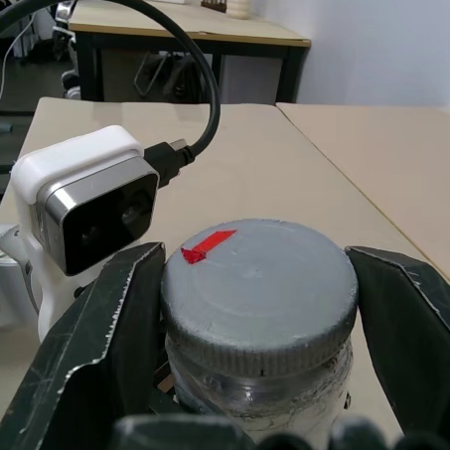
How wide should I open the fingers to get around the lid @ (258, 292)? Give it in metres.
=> About 0.042 m across.
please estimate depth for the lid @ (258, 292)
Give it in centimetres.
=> It's 8.5 cm away.
